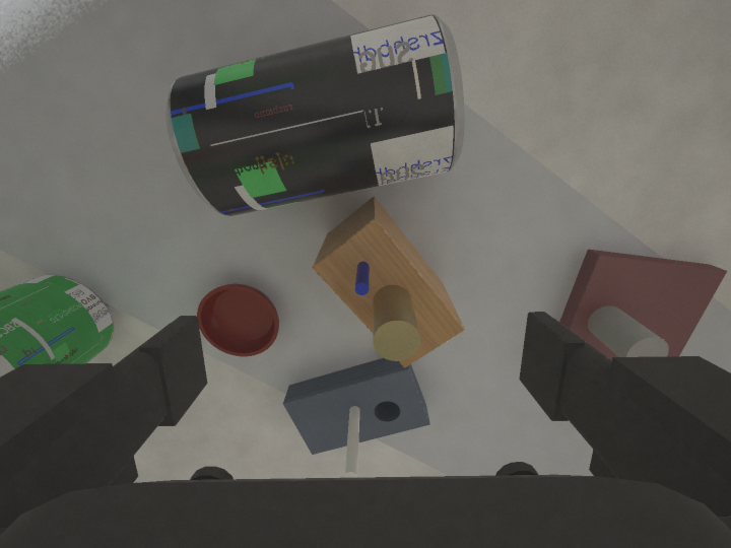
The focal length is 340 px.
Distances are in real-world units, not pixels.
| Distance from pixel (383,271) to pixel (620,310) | 0.168 meters |
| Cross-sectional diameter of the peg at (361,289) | 0.006 meters |
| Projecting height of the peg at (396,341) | 0.035 meters |
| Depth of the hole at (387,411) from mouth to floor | 0.016 meters |
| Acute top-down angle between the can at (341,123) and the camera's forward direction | 76 deg |
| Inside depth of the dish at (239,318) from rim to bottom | 0.010 meters |
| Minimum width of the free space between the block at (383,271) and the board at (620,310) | 0.088 meters |
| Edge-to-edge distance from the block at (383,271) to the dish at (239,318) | 0.057 meters |
